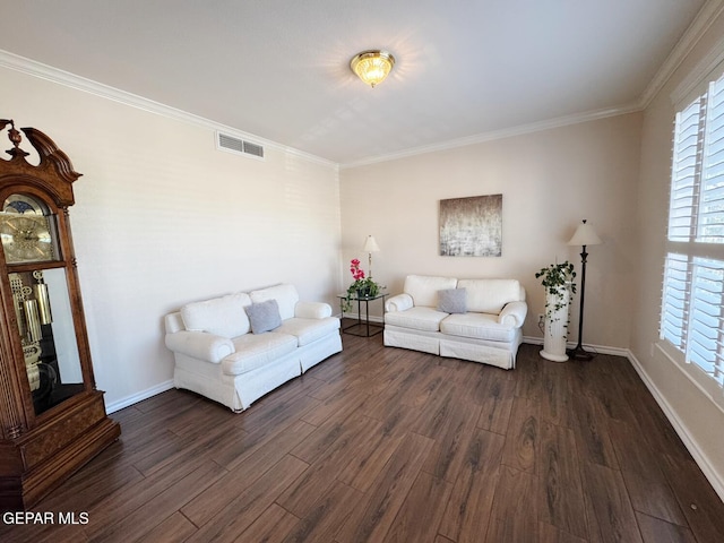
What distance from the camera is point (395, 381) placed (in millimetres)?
2943

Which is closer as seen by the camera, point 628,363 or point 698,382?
point 698,382

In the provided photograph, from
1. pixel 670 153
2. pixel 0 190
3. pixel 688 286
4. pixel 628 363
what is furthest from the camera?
pixel 628 363

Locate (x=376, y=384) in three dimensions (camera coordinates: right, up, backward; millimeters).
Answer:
(138, -1100, -2908)

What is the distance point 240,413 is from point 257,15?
110 inches

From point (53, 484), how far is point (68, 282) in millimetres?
1229

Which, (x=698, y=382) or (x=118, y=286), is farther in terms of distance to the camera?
(x=118, y=286)

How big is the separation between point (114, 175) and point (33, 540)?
245cm

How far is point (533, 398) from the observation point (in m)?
2.55

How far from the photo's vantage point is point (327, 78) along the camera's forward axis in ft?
7.92

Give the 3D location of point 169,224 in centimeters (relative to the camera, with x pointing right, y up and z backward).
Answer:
(-189, 46, -292)

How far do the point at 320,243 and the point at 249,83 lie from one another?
2617mm

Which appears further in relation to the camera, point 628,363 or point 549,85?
point 628,363

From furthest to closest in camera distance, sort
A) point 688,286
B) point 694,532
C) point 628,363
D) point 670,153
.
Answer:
point 628,363 > point 670,153 > point 688,286 > point 694,532

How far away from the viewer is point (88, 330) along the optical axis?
2.43 metres

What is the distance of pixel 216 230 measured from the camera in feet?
10.9

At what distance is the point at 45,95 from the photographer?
86.4 inches

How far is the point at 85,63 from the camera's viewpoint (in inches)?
84.1

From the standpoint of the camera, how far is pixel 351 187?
16.5ft

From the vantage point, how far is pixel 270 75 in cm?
235

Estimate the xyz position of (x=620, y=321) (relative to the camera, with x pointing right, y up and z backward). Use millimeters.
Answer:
(2909, -567, -3350)

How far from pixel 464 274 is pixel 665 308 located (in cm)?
209

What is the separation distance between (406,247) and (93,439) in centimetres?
395
